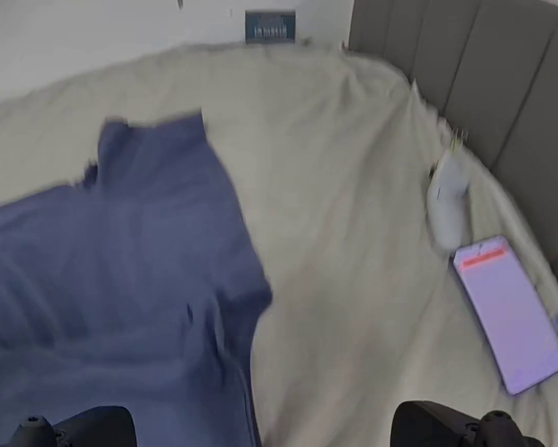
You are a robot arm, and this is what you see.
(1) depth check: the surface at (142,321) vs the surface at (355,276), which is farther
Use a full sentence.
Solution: Checking the surface at (142,321) against the surface at (355,276), the farther from the camera turns out to be the surface at (355,276).
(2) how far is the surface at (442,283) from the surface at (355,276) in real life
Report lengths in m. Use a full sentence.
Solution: The Euclidean distance from the surface at (355,276) to the surface at (442,283) measures 0.099m.
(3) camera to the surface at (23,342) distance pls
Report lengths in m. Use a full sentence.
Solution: The camera is separated from the surface at (23,342) by 0.202m.
